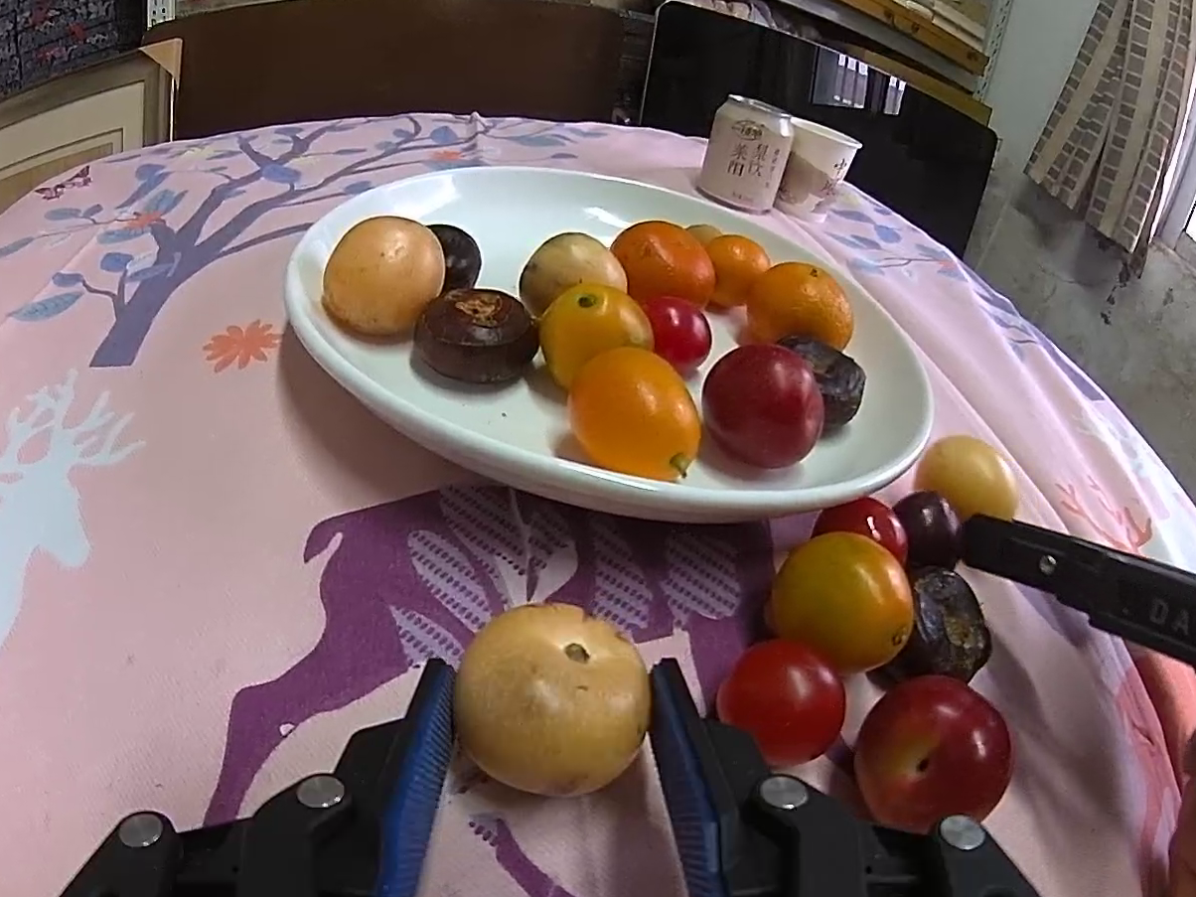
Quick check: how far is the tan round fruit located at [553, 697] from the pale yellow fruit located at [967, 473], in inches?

6.8 inches

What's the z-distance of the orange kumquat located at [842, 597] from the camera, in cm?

13.3 centimetres

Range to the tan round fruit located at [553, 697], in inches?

4.1 inches

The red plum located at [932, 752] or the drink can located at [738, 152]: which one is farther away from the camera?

the drink can

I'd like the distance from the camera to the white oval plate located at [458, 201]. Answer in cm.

27.5 centimetres

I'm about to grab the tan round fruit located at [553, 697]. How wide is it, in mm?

37 millimetres

